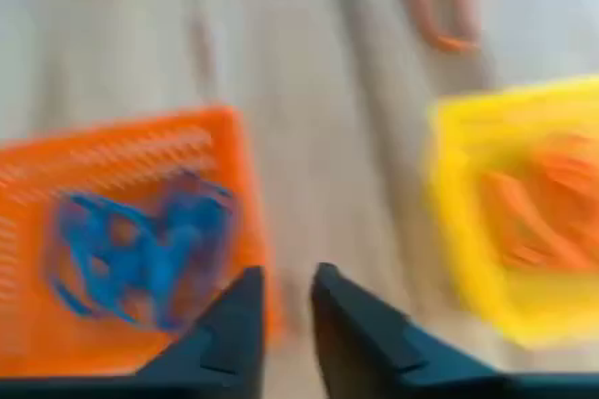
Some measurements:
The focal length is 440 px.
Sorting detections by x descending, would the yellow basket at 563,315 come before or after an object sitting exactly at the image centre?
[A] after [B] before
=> [B]
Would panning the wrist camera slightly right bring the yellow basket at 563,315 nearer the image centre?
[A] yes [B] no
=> [A]
